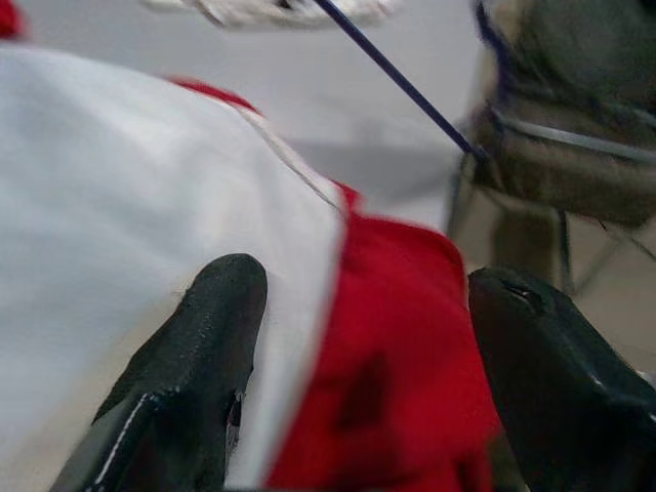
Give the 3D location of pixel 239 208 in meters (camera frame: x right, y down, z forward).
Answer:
(-0.028, -0.012, 0.125)

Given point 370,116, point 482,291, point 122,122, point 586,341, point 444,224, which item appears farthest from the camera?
point 370,116

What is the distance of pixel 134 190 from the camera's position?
4.30 inches

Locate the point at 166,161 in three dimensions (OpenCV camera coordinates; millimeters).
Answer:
(-48, -25, 120)

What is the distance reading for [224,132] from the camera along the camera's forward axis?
0.463 feet

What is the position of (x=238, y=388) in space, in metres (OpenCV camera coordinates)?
(-0.018, 0.027, 0.080)

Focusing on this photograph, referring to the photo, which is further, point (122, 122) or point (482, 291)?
point (122, 122)

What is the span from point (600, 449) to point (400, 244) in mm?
150

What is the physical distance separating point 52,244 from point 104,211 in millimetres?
14

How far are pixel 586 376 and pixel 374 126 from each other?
31.5 cm

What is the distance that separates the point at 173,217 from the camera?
11.1cm

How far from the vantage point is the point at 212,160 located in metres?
0.131

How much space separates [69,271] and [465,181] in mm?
278

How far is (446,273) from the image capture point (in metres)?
0.217

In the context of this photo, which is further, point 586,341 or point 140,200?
point 140,200

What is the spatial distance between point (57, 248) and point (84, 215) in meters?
0.011

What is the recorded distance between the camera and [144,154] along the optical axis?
11.8 cm

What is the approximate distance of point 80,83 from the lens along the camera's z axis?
117mm

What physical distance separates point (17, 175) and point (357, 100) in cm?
31.8

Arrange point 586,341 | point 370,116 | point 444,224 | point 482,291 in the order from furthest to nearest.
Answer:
point 370,116 → point 444,224 → point 482,291 → point 586,341

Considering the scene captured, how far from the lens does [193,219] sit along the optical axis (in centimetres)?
11.3

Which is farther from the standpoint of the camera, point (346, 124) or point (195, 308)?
point (346, 124)

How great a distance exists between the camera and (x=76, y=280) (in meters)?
0.089
